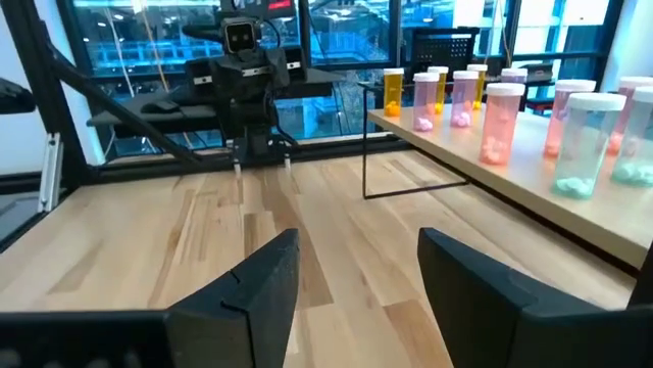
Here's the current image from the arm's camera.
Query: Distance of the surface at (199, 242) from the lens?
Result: 44.9 centimeters.
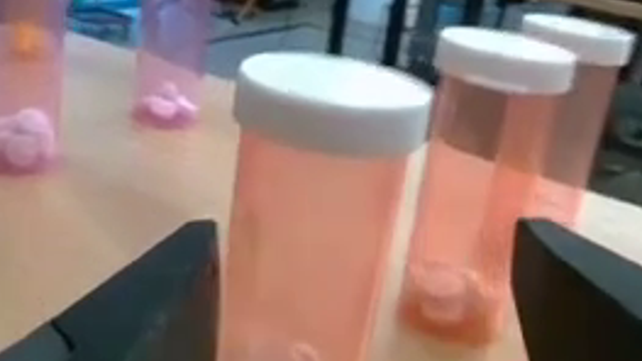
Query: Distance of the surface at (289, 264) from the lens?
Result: 10.8 centimeters.
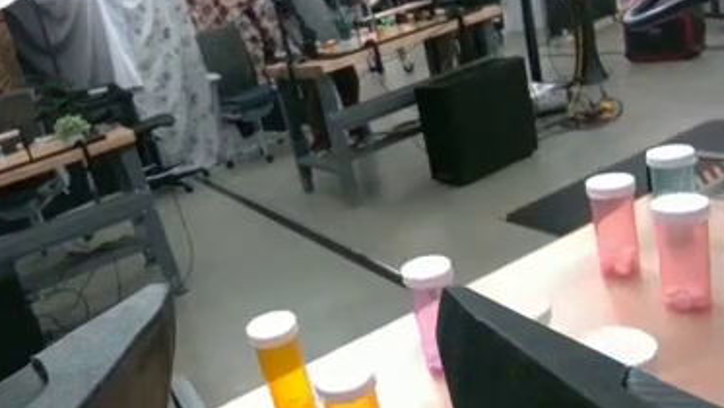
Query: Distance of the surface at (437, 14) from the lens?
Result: 381.4 centimeters.
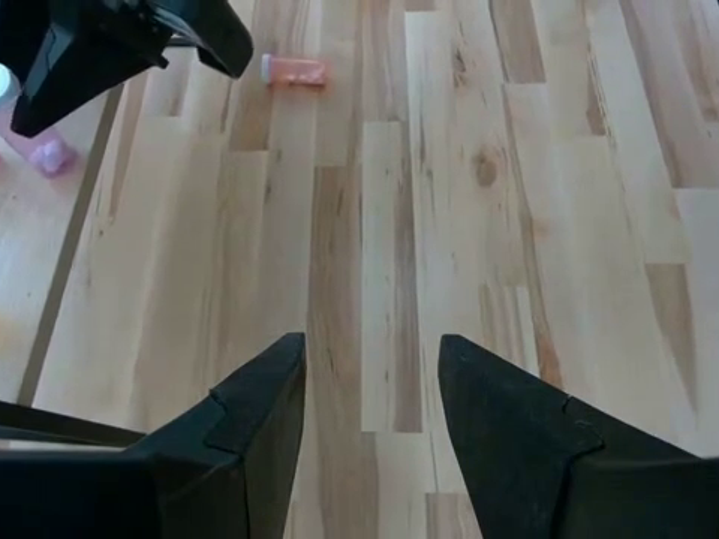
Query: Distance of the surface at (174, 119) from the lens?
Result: 46.4 centimeters.
